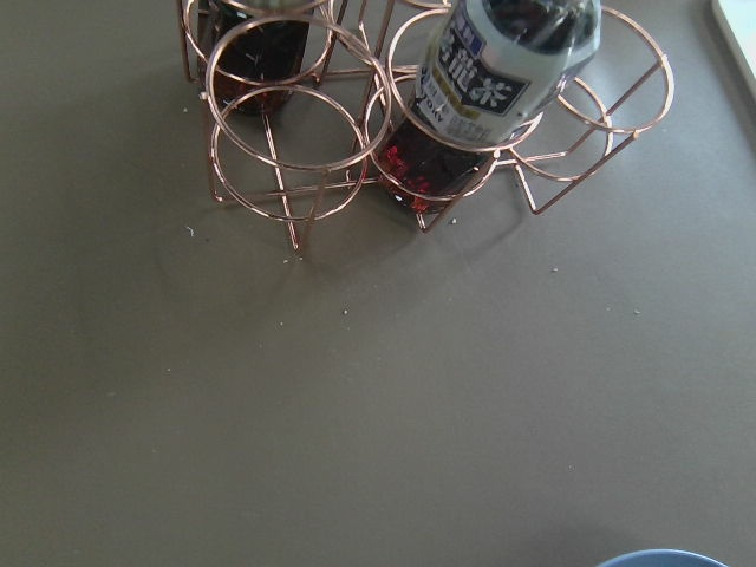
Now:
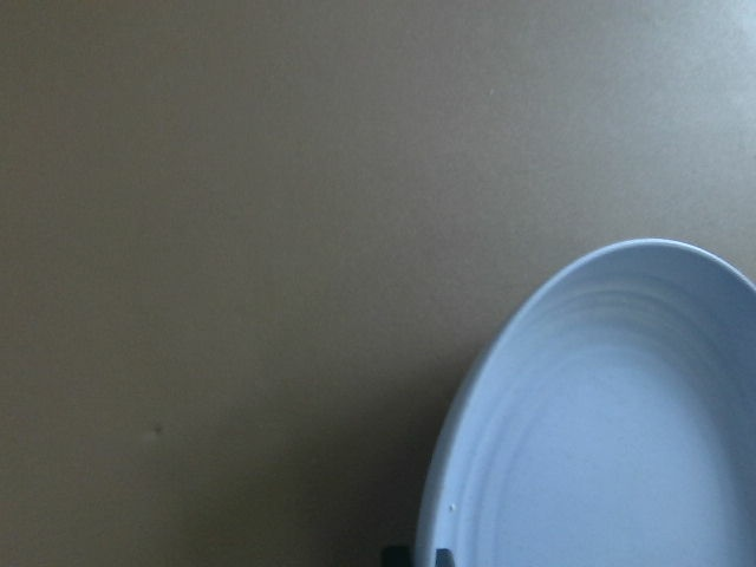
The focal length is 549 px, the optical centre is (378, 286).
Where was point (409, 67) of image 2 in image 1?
[520, 468]
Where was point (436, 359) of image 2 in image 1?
out of view
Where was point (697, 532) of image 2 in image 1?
out of view
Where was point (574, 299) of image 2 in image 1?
out of view
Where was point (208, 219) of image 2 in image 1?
out of view
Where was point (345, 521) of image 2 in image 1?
out of view
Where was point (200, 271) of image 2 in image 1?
out of view
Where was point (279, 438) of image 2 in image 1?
out of view
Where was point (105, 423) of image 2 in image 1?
out of view
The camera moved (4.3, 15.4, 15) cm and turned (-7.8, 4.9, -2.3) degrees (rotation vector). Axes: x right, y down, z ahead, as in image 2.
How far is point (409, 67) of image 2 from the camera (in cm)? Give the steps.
In image 1: (520, 468)
Lens distortion: small
Corrected for the turn = (520, 468) rotated by (7.8, -4.9, 2.3) degrees = (461, 390)
Parallax in y = 390 − 67 = 323 px
Pixels from centre = 390 − 286 = 104 px
Depth = (focal length × move down − pixels from centre × move ahead) ÷ parallax = (549 × 15.4 − 104 × 15) ÷ 323 = (8454.6 − 1560) ÷ 323 = 6894.6 ÷ 323 = 21.3 cm
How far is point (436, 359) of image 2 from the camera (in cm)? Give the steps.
In image 1: out of view, so can't triangulate
Depth by eye ≈ 20.1 cm
